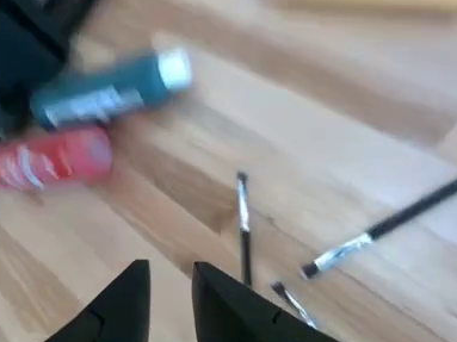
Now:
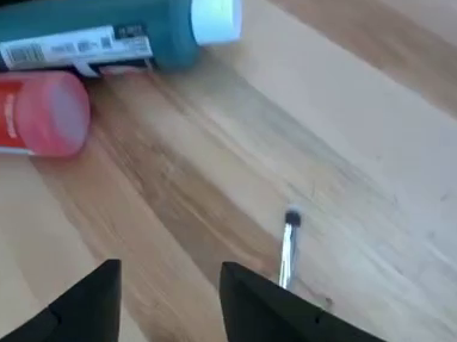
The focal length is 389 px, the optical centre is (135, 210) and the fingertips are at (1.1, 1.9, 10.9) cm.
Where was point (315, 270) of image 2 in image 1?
[260, 202]
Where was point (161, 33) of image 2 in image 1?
[145, 89]
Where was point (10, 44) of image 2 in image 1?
[53, 111]
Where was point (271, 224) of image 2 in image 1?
[232, 184]
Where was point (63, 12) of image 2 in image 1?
[84, 86]
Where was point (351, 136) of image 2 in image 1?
[267, 125]
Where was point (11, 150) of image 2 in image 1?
[69, 181]
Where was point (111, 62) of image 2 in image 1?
[119, 111]
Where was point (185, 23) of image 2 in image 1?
[158, 80]
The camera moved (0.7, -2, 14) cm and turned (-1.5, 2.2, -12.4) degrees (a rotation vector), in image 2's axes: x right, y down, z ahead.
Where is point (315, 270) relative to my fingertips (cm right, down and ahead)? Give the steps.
Same point in image 1: (260, 202)
Lens distortion: small
Corrected for the turn = (260, 202) rotated by (1.5, -2.2, 12.4) degrees = (244, 217)
Disparity in x = 244 − 315 = -71 px
Pixels from centre = 244 − 135 = 109 px
Depth = (focal length × move right − pixels from centre × move ahead) ÷ disparity = (389 × 0.7 − 109 × 14) ÷ (-71) = (272.3 − 1526) ÷ (-71) = -1253.7 ÷ (-71) = 17.7 cm
Right of the camera = (x − centre x) × depth ÷ focal length = (315 − 135) × 17.7 ÷ 389 = 8.2 cm
Down from the camera = (y − centre y) × depth ÷ focal length = (270 − 210) × 17.7 ÷ 389 = 2.7 cm
From the fingertips = (right, down, depth) − fingertips = (8.2, 2.7, 17.7) − (1.1, 1.9, 10.9) = (7.1, 0.8, 6.8) cm
Is that point where the fingertips would close? no
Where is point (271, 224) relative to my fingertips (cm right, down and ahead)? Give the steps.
Same point in image 1: (232, 184)
Lens distortion: small
Corrected for the turn = (232, 184) rotated by (1.5, -2.2, 12.4) degrees = (221, 194)
Disparity in x = 221 − 271 = -50 px
Pixels from centre = 221 − 135 = 86 px
Depth = (focal length × move right − pixels from centre × move ahead) ÷ disparity = (389 × 0.7 − 86 × 14) ÷ (-50) = (272.3 − 1204) ÷ (-50) = -931.7 ÷ (-50) = 18.6 cm
Right of the camera = (x − centre x) × depth ÷ focal length = (271 − 135) × 18.6 ÷ 389 = 6.5 cm
Down from the camera = (y − centre y) × depth ÷ focal length = (224 − 210) × 18.6 ÷ 389 = 0.7 cm
From the fingertips = (right, down, depth) − fingertips = (6.5, 0.7, 18.6) − (1.1, 1.9, 10.9) = (5.4, -1.2, 7.7) cm
Is that point where the fingertips would close? no
